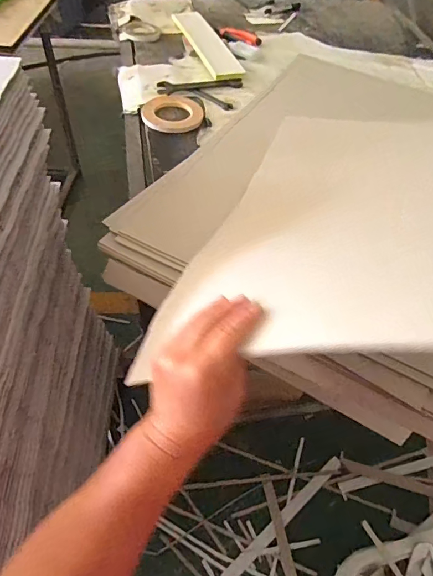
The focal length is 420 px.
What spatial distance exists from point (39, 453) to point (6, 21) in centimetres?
121.9

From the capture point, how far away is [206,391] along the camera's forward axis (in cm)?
30.0

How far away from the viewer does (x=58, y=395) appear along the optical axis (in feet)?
2.921

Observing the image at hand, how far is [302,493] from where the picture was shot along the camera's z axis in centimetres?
132.9

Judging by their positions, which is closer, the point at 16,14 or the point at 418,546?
the point at 418,546

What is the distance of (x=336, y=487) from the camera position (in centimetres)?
133.2

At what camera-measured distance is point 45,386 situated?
810 millimetres

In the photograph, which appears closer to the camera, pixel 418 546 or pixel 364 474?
pixel 418 546

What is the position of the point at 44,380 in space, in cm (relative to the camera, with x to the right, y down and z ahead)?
(-33.4, 17.9, 80.7)

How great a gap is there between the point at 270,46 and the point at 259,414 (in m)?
1.125

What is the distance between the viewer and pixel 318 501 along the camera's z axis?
4.313 ft

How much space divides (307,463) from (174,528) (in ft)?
1.530

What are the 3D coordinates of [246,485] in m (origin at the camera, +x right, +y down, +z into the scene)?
(0.096, 0.631, 1.326)

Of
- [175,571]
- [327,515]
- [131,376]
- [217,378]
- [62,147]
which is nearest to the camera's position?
[217,378]

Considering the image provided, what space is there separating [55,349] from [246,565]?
846 millimetres

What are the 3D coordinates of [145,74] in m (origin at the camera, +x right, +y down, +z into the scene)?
(-0.161, -0.488, 0.951)

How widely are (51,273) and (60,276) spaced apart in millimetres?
77

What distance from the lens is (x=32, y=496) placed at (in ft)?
2.393

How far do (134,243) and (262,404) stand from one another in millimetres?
989

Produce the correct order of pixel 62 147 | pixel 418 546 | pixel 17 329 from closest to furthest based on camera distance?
pixel 17 329 → pixel 418 546 → pixel 62 147

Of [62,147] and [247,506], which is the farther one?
[62,147]

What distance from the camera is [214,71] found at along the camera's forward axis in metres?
0.954

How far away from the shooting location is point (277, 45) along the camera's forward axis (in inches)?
43.62
